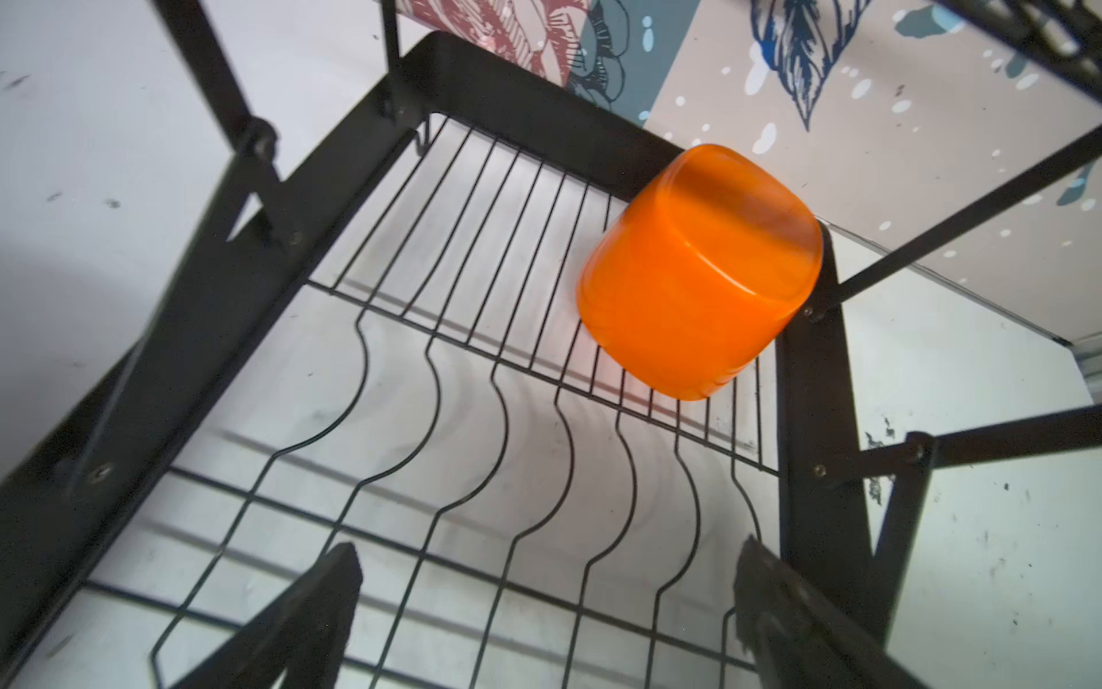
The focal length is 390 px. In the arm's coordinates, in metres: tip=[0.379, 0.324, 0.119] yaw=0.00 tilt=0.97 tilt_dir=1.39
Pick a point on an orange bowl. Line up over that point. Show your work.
Orange bowl: at (702, 268)
Spot straight below the gripper: (486, 557)
Error right in the picture ≈ 0.076 m
Error up in the picture ≈ 0.107 m
Picture right, in the arm's axes = (cos(yaw), sin(yaw)) = (cos(0.00), sin(0.00)) = (1.000, 0.000)
Picture up, in the arm's axes = (-sin(yaw), cos(yaw)) = (0.000, 1.000)
Move = error right × picture right + error up × picture up = 0.076 × (1.000, 0.000) + 0.107 × (0.000, 1.000) = (0.076, 0.107) m
Target = tip + move = (0.379, 0.324) + (0.076, 0.107) = (0.455, 0.431) m
Length of the move = √(0.076² + 0.107²) = 0.131 m
Lined up before the move (within 0.02 m)? 0.131 ≥ 0.02, so no
